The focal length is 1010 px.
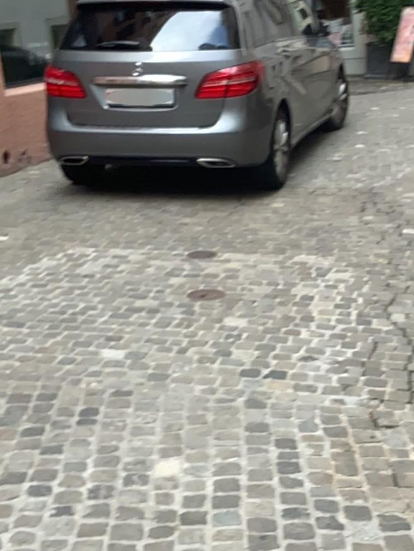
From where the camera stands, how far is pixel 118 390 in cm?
410

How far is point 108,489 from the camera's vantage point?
331cm

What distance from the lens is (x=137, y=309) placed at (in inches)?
198

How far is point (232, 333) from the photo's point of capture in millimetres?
4685

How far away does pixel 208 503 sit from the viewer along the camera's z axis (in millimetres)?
3200

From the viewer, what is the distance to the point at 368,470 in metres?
3.39

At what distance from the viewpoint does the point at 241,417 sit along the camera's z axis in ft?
12.5
